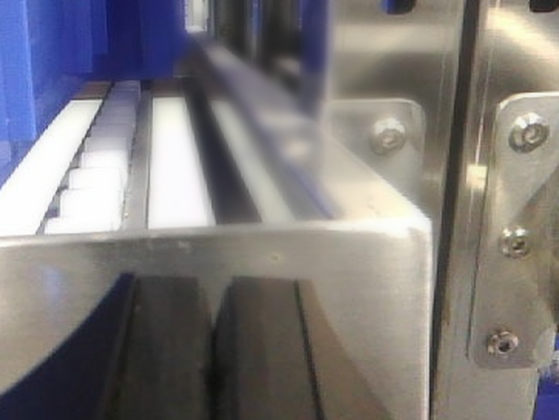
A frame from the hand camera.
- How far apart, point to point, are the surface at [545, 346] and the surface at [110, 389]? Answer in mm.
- roughly 295mm
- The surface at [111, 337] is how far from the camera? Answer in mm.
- roughly 95mm
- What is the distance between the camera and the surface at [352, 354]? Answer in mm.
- roughly 139mm
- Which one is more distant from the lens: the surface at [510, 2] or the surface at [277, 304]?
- the surface at [510, 2]
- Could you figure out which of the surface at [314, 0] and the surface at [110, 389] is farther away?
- the surface at [314, 0]
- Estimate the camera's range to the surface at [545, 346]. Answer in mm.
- roughly 345mm
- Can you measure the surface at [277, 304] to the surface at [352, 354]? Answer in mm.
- roughly 32mm
